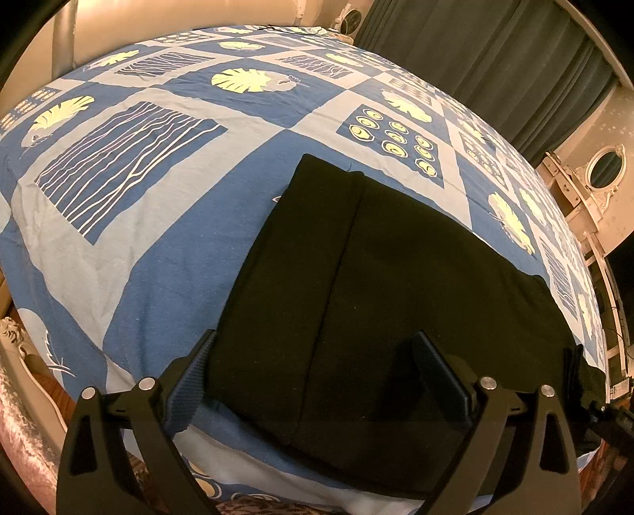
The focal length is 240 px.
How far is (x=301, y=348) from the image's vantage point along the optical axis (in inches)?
3.76

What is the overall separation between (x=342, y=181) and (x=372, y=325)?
0.284 ft

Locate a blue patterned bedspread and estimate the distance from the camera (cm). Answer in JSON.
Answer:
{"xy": [166, 254], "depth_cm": 11.8}

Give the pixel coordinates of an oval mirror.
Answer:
(602, 166)

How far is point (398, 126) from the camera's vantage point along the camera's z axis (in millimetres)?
326

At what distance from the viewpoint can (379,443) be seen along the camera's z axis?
0.084 metres

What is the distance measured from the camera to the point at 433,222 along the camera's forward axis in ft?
0.495

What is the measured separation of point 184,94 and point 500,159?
832mm

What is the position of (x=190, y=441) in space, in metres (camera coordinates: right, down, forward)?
(-0.058, 0.080, 0.078)

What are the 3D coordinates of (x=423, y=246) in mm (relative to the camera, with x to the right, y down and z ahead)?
(66, -12, 141)

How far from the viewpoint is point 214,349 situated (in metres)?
0.089

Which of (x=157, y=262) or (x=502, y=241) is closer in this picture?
(x=157, y=262)

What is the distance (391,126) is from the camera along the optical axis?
0.314m

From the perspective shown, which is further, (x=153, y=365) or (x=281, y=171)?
(x=281, y=171)

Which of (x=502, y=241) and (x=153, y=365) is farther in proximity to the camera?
(x=502, y=241)

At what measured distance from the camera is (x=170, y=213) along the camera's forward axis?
13.1cm

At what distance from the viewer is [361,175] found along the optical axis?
150 millimetres

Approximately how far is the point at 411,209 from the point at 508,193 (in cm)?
44.5

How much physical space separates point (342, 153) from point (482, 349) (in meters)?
0.211
